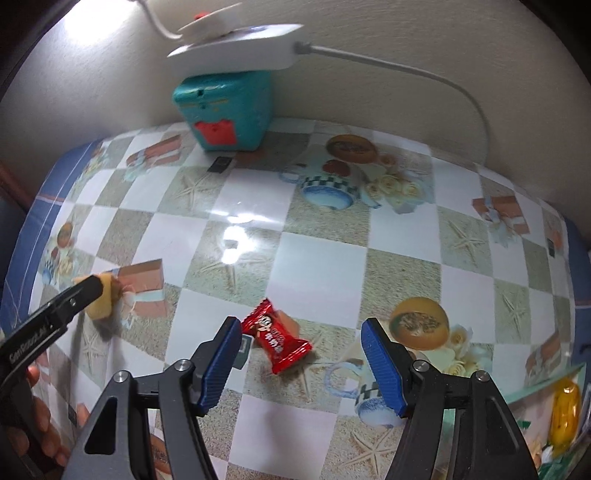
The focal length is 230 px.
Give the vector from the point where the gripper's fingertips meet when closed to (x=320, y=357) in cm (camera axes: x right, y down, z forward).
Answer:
(1.3, 2.8, 1.1)

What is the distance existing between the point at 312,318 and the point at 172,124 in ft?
1.024

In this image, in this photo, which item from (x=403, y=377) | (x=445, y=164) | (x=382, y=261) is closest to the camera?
(x=403, y=377)

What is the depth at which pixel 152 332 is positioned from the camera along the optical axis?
14.7cm

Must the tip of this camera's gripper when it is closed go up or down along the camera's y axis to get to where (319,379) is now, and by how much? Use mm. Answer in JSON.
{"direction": "down", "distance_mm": 42}

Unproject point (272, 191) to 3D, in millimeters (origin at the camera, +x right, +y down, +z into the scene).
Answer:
(-23, -59, 190)

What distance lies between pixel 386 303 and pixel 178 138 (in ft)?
0.969

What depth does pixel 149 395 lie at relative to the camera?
5.9cm

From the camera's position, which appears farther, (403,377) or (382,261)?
(382,261)

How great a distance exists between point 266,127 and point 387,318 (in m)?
0.221

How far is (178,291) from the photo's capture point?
0.522 ft

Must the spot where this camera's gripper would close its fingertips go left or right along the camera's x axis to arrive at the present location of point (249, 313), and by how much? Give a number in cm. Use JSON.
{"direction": "left", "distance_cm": 3.6}

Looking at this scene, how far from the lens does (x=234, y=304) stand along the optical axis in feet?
0.509

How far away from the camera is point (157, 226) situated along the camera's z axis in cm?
18.2

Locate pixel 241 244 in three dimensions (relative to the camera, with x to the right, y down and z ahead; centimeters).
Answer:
(-4.5, -1.2, 17.2)

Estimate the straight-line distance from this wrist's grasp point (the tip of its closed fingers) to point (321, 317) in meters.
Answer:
0.026

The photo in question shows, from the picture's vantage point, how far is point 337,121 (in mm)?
222

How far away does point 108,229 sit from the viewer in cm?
18.5

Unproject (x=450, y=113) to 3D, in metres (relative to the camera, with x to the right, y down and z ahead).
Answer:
(0.164, -0.159, 0.166)

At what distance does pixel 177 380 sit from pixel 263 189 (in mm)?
165

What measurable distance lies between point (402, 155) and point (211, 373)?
0.798ft

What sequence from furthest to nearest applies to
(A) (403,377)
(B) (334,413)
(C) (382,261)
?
(C) (382,261) > (B) (334,413) > (A) (403,377)

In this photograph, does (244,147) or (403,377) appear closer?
(403,377)

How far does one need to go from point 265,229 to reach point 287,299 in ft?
0.189

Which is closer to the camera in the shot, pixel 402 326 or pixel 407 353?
pixel 407 353

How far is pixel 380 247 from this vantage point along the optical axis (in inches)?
6.61

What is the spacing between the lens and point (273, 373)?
0.451 feet
